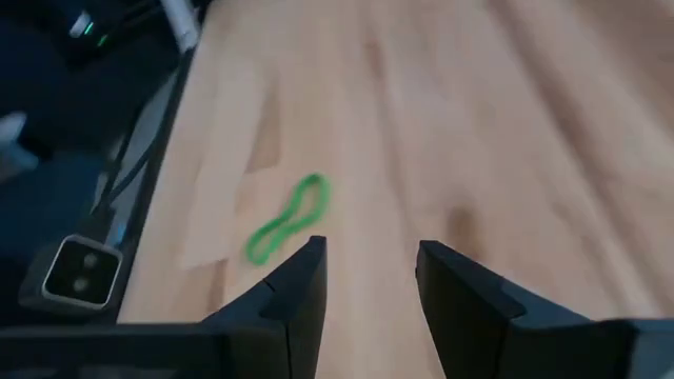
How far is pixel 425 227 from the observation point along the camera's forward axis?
0.194 meters

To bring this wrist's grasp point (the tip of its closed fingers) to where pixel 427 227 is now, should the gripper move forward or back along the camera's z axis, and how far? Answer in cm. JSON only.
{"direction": "forward", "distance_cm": 8.4}

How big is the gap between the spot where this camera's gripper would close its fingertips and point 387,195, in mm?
107

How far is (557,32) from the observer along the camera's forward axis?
22.8cm

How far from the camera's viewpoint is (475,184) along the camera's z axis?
19.6 centimetres

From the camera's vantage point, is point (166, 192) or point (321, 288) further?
point (166, 192)

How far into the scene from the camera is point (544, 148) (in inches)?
7.50

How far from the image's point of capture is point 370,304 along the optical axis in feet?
0.603

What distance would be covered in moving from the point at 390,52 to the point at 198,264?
22.4 centimetres

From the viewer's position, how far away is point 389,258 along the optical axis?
0.193 m

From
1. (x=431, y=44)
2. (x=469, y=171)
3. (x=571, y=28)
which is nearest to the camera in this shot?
(x=469, y=171)

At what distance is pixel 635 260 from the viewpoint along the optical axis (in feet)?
0.489

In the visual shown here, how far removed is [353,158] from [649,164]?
16.1cm

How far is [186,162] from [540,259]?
287mm

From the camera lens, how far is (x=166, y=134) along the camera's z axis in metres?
0.351

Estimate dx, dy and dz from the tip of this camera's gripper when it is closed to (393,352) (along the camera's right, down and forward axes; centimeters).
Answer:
(1.4, 6.0, 5.9)

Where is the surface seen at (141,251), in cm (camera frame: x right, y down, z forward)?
(-16.3, 4.7, 27.4)

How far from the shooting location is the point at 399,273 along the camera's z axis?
18.6 centimetres

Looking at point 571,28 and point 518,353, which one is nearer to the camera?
point 518,353

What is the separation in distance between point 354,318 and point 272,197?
0.109 meters

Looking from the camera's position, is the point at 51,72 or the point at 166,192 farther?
the point at 51,72

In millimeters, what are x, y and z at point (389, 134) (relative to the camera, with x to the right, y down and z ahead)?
(31, -41, 238)

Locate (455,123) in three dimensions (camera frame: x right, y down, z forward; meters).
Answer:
(0.072, -0.045, 0.222)

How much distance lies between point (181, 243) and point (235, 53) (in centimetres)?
23.3

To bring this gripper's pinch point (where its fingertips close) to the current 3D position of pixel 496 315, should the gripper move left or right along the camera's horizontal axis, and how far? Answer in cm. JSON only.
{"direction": "right", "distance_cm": 1.7}

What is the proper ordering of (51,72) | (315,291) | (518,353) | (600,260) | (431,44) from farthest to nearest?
(51,72) > (431,44) > (600,260) > (315,291) > (518,353)
